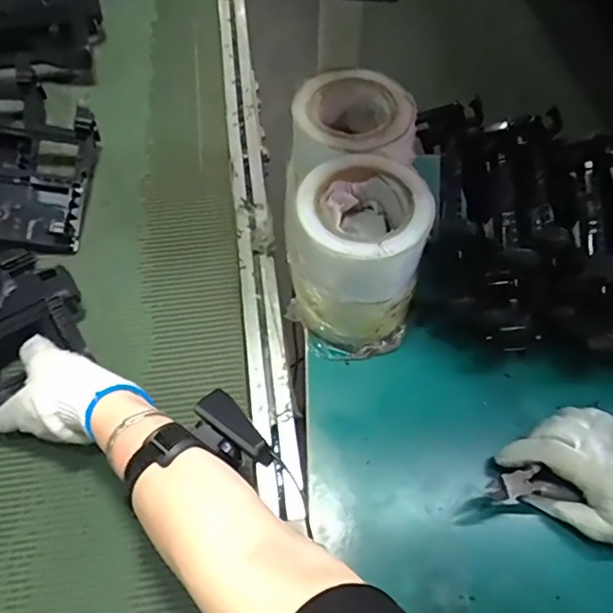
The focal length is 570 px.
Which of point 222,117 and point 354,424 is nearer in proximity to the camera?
point 354,424

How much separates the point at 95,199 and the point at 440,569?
539mm

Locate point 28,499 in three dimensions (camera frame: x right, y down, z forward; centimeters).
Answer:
(-25.8, 17.8, 53.0)

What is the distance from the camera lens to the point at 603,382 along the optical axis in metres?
0.577

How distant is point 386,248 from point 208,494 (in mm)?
229

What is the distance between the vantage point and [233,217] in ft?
2.232

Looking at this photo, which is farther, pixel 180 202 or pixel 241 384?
pixel 180 202

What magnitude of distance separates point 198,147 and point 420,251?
1.185ft

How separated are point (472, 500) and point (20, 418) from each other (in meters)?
0.405

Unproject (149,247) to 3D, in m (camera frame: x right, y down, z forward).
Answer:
(-0.179, -0.068, 0.655)

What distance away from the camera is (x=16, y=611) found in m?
0.487

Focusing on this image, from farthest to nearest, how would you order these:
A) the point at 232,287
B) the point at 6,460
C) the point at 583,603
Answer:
the point at 232,287, the point at 6,460, the point at 583,603

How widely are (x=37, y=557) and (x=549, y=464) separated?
1.487 ft

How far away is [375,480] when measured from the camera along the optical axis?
51.9 centimetres

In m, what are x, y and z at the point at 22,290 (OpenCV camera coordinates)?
(-0.280, -0.015, 0.565)

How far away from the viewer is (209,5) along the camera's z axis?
851mm

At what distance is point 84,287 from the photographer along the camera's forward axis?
0.626 meters

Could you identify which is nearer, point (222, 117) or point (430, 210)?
point (430, 210)

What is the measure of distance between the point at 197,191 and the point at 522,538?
0.504 meters

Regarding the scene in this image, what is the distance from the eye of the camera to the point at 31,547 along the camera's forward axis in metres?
0.511

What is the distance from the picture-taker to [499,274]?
1.645 feet

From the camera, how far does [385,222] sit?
1.727 ft

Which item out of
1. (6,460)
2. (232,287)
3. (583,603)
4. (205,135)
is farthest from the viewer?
(205,135)
